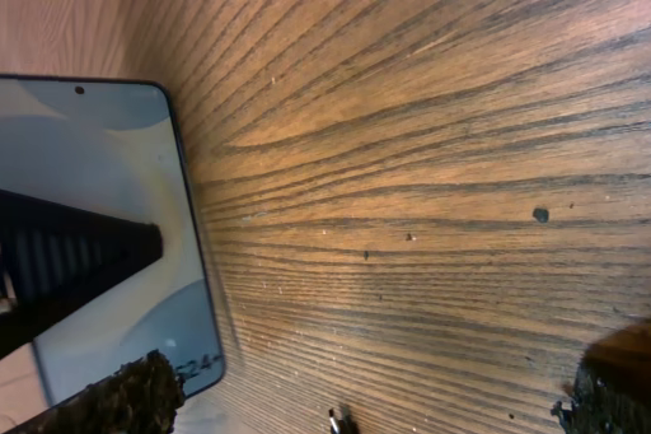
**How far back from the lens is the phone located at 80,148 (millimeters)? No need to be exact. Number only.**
179

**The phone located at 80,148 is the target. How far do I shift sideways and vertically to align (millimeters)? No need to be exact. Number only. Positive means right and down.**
(-132, -28)

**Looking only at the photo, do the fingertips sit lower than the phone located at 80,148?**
yes

